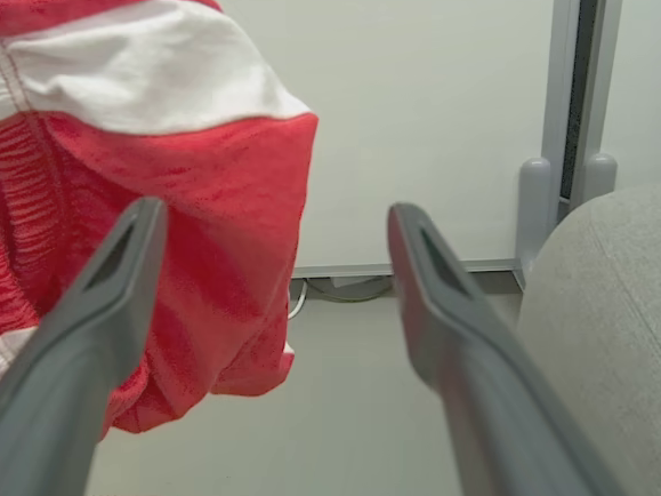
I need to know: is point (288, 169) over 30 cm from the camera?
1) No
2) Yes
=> 1)
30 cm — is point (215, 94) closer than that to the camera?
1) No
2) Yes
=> 2)
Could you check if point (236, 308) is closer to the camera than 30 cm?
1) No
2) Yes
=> 2)
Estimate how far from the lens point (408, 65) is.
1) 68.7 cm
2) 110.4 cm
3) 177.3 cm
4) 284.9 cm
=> 1)
